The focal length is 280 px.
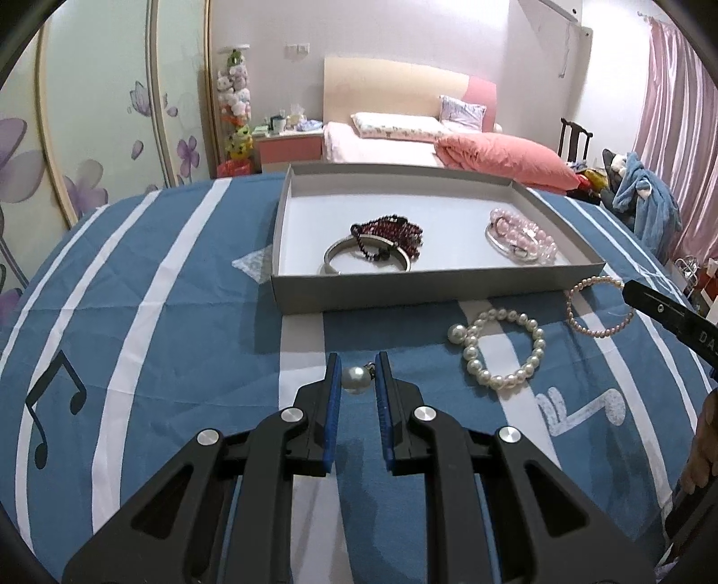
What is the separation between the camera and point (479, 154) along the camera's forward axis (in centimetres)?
104.9

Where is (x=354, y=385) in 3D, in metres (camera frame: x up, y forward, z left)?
(-0.041, 0.117, 0.002)

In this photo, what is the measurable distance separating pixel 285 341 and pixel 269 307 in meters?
0.03

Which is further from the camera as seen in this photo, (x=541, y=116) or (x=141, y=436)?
(x=541, y=116)

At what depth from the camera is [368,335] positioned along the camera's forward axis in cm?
17.9

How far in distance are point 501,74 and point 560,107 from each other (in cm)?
90.8

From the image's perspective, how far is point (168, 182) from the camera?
46.99 inches

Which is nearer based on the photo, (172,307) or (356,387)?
(356,387)

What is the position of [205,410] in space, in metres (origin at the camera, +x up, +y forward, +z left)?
(-0.069, 0.131, 0.088)

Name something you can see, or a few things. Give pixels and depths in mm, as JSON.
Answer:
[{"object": "round glossy pearl", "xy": [357, 379], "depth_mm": 116}]

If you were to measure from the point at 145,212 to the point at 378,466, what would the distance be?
41.4 cm

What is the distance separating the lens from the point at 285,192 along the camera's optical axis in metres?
0.26

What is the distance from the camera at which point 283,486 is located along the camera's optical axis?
4.9cm

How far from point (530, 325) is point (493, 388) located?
6.7cm

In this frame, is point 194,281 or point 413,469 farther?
point 194,281

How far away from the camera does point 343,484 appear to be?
0.368ft

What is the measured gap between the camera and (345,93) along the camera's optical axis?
170.5 centimetres

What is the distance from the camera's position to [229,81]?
4.452ft
